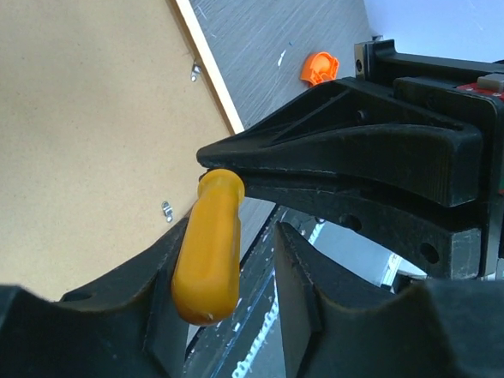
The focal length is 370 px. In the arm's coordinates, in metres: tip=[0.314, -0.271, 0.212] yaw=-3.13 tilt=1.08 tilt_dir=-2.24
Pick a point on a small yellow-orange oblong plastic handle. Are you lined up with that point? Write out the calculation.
Small yellow-orange oblong plastic handle: pixel (206, 279)
Going straight down, the gripper lands at: (43, 183)
Gap right in the image ~ -0.045 m, ignoring height (the point only appears right of the landing spot because of the viewpoint)
Gap up in the image ~ -0.001 m
Image right, in the arm's axes = (cos(yaw), sin(yaw)) = (cos(-3.13), sin(-3.13)) = (-1.000, -0.012)
Image up, in the arm's axes = (-sin(yaw), cos(yaw)) = (0.012, -1.000)
Move = gap right * image right + gap up * image up = -0.045 * (-1.000, -0.012) + (-0.001) * (0.012, -1.000) = (0.045, 0.002) m
New position = tip + move = (0.314, -0.271) + (0.045, 0.002) = (0.359, -0.269) m
Distance to move = sqrt(0.045**2 + 0.002**2) = 0.045 m
Lined up (within 0.02 m)? 0.045 >= 0.02, so no
